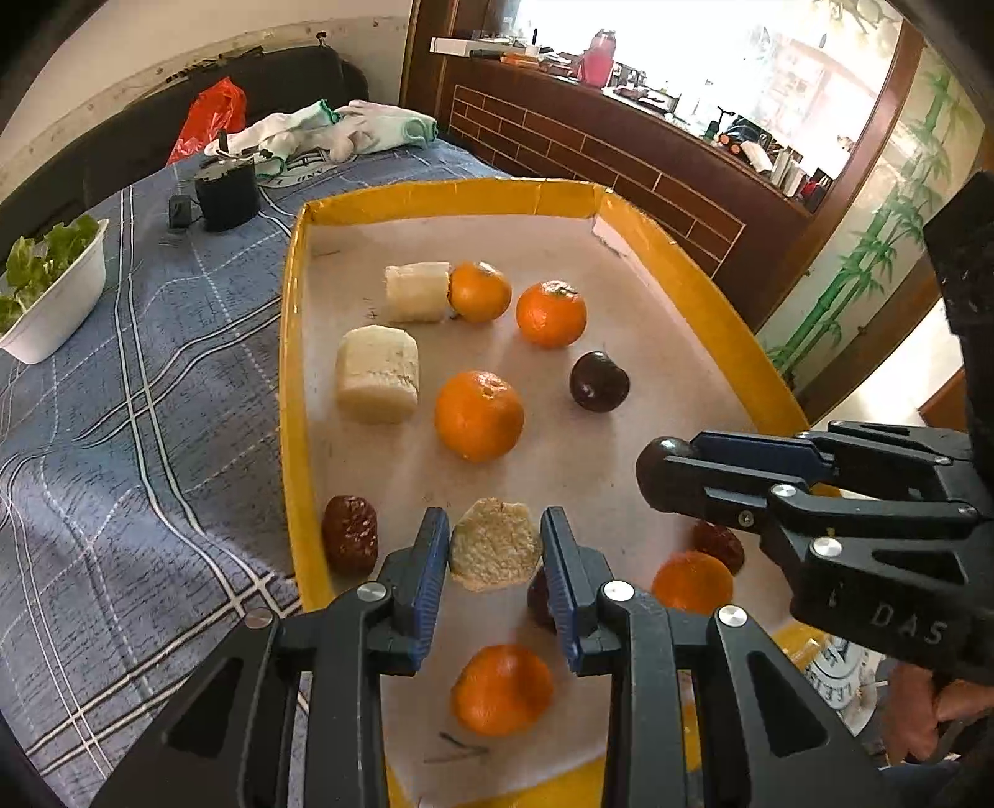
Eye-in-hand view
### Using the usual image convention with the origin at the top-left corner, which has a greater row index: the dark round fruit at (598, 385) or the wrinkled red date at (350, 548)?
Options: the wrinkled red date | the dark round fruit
the wrinkled red date

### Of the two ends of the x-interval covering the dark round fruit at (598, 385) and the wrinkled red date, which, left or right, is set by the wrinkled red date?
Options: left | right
left

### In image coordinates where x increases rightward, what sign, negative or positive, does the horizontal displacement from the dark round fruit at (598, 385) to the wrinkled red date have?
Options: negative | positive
negative

